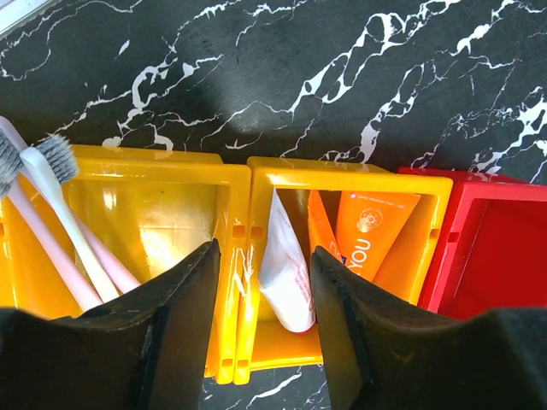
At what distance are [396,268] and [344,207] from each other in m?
0.057

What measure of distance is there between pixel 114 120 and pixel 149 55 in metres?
0.047

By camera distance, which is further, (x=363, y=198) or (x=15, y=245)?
(x=363, y=198)

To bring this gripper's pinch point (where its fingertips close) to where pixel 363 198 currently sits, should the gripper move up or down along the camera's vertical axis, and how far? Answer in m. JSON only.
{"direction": "up", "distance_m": 0.024}

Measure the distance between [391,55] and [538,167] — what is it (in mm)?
186

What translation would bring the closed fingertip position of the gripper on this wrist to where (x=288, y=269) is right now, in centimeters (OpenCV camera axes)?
(1.3, 1.4, 2.6)

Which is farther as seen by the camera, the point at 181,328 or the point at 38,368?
the point at 181,328

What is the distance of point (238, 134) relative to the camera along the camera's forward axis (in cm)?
23.6

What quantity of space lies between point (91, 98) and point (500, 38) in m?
0.297

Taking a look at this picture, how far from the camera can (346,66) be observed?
0.235m

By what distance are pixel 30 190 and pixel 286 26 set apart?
0.178 metres

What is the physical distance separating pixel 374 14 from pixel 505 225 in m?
0.200

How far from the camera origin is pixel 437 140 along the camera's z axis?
0.270m

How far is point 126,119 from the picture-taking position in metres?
0.217

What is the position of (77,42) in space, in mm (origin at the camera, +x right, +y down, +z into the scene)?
(-113, -98, 197)

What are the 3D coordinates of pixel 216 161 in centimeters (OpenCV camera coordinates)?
(-3.3, -3.0, 21.7)

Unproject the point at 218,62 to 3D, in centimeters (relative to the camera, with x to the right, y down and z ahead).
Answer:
(-3.2, -9.4, 21.7)

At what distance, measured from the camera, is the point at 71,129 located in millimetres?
213

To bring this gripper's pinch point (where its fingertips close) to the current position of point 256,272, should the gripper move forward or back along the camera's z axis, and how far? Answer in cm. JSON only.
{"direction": "forward", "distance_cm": 3.3}

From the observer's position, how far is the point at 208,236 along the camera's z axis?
0.846 feet

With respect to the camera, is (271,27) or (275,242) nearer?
(275,242)

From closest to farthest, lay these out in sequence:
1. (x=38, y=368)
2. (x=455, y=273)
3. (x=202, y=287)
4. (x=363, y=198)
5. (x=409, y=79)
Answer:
(x=38, y=368) → (x=202, y=287) → (x=363, y=198) → (x=409, y=79) → (x=455, y=273)

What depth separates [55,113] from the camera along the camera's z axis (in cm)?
20.7

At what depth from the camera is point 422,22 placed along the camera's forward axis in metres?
0.236

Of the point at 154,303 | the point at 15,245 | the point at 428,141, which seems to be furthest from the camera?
the point at 428,141

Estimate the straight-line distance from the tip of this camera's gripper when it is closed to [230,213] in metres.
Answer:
0.032

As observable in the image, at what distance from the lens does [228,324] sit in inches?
7.62
